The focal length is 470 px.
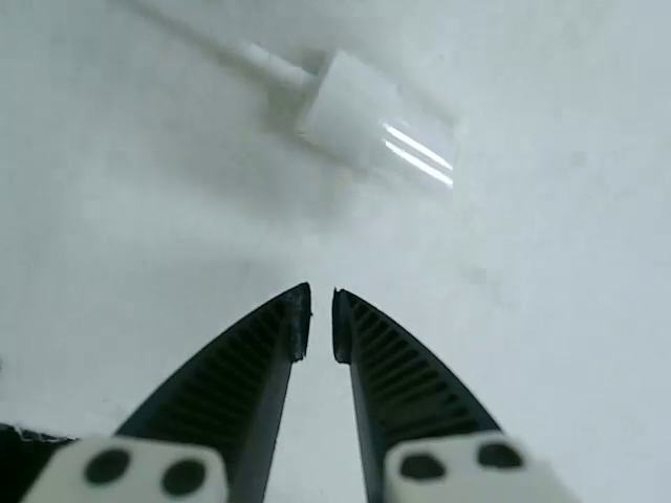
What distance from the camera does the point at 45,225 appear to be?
0.148m

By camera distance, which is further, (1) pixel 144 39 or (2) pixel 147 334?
(2) pixel 147 334

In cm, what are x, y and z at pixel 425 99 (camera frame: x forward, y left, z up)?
(13.3, -2.7, 4.1)

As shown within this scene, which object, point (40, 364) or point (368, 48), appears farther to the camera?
point (40, 364)

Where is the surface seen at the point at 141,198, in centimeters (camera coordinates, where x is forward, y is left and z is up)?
(14.5, 5.7, 1.4)

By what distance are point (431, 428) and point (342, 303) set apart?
0.050 m

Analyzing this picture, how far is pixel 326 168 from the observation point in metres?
0.143

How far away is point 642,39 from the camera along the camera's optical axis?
12.7 cm

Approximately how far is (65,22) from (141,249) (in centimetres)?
6.7

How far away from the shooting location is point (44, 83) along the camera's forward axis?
12.8 centimetres

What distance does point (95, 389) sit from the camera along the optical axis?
0.590 ft

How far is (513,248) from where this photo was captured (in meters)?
0.156

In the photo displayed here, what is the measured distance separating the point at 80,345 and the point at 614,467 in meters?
0.228

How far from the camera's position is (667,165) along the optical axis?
144mm

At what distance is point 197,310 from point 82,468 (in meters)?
0.097

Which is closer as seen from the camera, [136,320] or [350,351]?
[350,351]

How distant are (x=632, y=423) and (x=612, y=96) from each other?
0.459 feet

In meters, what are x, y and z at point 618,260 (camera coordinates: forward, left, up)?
(0.160, -0.097, -0.005)

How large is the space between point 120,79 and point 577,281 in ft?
0.511

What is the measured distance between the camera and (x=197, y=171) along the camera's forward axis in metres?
0.142

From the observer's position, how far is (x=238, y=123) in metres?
0.135
